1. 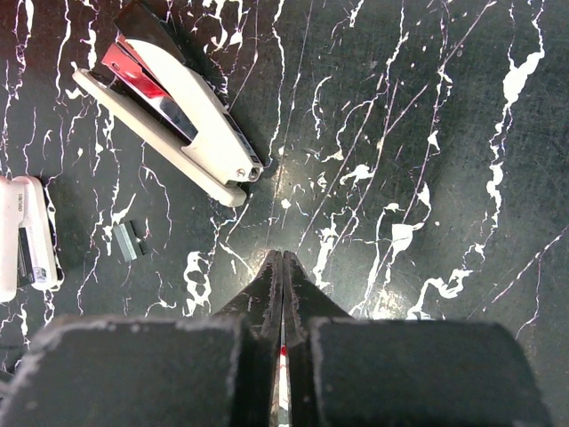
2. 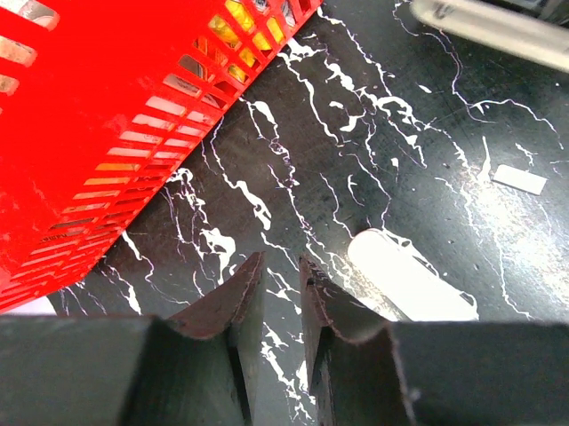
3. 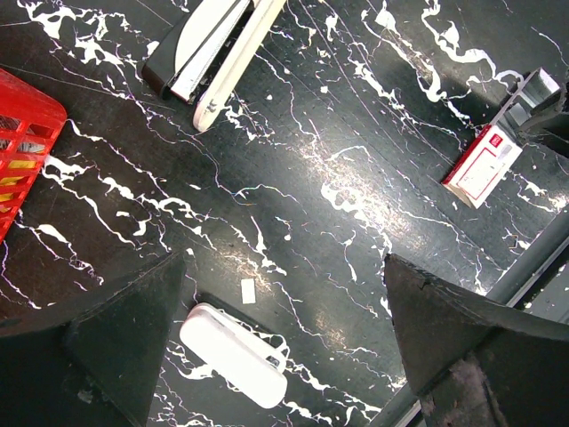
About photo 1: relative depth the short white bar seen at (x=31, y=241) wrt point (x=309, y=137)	75 mm
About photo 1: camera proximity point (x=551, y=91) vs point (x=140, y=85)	point (x=551, y=91)
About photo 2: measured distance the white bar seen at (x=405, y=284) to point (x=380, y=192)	80 mm
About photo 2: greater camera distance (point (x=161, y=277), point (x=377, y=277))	point (x=161, y=277)
